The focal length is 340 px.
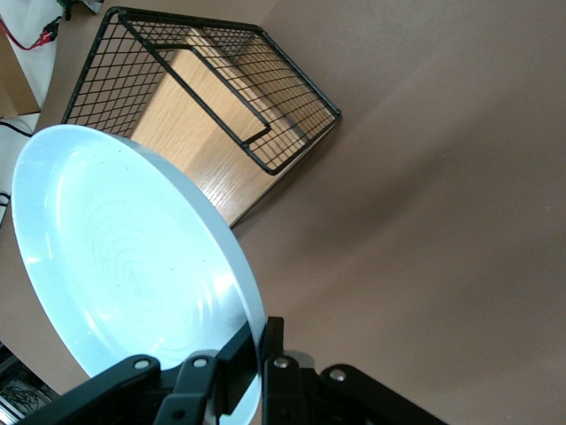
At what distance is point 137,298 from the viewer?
20.4cm

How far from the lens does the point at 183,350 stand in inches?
7.73

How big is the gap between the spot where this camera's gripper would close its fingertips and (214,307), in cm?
2.9

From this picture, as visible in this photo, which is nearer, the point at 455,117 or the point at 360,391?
the point at 360,391

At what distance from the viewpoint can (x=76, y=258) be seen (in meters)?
0.214

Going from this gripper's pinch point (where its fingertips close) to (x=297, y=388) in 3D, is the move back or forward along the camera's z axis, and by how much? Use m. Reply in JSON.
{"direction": "back", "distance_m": 0.062}

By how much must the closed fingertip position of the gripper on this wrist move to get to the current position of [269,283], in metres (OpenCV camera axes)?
(-0.018, 0.066, 0.455)

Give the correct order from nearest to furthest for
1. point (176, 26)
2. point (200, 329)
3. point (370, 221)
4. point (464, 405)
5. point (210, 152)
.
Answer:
point (200, 329), point (176, 26), point (210, 152), point (370, 221), point (464, 405)

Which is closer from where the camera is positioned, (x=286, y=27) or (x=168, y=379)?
(x=168, y=379)

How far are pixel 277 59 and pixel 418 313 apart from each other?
428 mm

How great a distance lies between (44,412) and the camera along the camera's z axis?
9.1 centimetres

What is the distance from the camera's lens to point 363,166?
0.473m

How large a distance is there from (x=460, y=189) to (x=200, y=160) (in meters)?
0.326

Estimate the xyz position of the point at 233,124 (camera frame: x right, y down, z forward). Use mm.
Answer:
(-51, -87, 334)

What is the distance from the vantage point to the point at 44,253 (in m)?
0.213

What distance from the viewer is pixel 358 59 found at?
420mm

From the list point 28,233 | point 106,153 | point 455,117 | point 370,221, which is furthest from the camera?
point 370,221

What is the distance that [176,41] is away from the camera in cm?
30.2

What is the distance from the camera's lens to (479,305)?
49.3 centimetres

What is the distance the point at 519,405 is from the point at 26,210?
693 millimetres

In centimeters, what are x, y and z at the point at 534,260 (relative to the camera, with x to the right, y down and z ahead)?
(32.5, 6.1, 44.2)

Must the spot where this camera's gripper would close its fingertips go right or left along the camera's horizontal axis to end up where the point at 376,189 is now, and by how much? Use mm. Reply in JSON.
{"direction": "right", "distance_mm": 138}

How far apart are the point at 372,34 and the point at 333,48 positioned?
4.9cm

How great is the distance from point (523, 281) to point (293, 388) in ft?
1.574

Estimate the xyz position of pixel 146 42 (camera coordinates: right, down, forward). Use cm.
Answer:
(-9.5, -11.8, 23.3)

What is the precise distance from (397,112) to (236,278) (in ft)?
1.209
